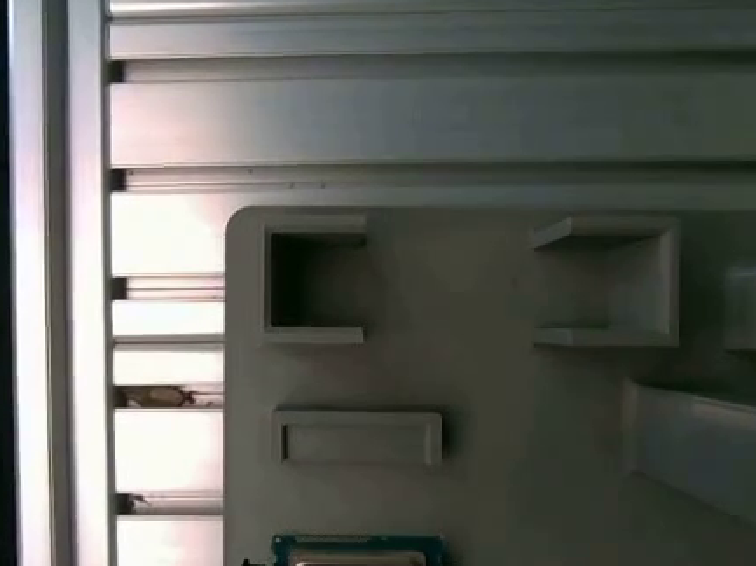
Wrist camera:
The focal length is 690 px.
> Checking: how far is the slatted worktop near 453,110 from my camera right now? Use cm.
24.9 cm.
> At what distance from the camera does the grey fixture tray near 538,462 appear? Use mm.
243 mm.
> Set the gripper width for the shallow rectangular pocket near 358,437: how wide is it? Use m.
0.018 m.
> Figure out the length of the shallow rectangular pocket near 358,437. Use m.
0.058 m.
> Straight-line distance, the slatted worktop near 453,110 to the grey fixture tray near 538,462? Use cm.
12.9 cm.
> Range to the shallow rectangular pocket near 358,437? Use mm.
236 mm.
